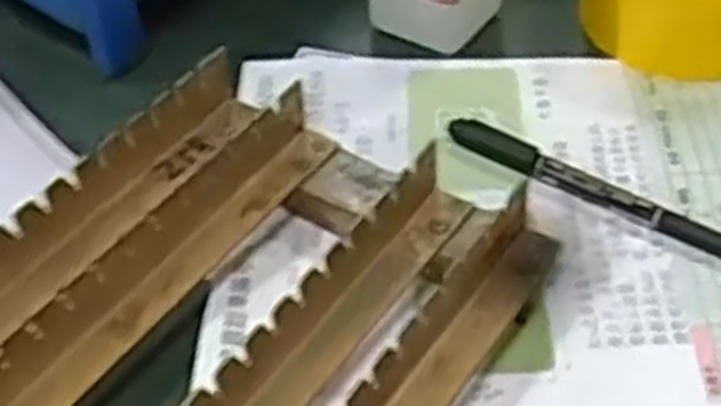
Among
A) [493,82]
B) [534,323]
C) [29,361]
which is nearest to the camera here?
[29,361]

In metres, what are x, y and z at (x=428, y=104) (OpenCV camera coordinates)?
(0.032, -0.046, 0.535)

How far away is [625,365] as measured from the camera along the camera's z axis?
16.96 inches

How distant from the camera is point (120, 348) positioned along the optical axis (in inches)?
16.67

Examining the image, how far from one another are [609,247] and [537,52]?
0.429ft

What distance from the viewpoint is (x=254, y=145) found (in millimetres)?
470

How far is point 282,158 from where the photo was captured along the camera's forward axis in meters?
0.485

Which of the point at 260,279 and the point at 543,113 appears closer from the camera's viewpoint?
the point at 260,279

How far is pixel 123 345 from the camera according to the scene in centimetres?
42.4

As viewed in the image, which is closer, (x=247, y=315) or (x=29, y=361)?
(x=29, y=361)

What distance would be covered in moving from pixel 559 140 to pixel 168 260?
0.183 metres

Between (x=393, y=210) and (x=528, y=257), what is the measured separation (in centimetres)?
5.6

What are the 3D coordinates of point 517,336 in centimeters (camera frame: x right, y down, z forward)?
(6.1, 5.1, 44.2)

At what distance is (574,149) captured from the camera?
0.512 meters

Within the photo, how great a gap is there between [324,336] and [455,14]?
19.7 centimetres

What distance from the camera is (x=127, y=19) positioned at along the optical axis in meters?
0.545

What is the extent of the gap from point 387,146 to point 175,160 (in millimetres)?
94

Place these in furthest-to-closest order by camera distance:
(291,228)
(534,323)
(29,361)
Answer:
(291,228) > (534,323) > (29,361)

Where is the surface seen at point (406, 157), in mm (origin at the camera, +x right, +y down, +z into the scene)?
(21, -21, 519)

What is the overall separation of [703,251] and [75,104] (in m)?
0.299

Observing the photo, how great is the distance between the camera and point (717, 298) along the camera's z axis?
0.449 m

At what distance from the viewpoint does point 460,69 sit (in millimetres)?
552
